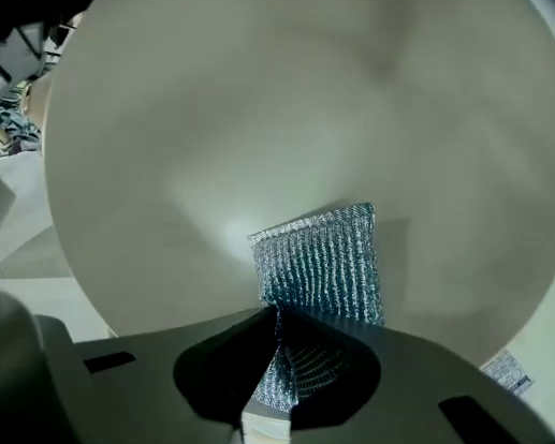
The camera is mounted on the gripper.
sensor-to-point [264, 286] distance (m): 0.117
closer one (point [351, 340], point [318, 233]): point [351, 340]
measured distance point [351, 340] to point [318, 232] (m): 0.072
